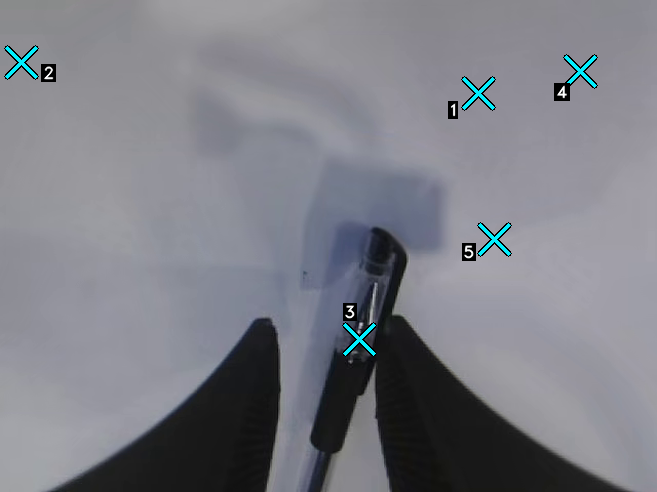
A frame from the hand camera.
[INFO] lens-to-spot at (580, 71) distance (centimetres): 13.2
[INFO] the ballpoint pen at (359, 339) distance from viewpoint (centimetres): 13.9
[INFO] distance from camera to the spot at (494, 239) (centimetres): 14.3
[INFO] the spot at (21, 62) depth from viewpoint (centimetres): 12.2
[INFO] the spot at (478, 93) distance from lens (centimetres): 13.2
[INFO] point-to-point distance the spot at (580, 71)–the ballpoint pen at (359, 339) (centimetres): 9.2
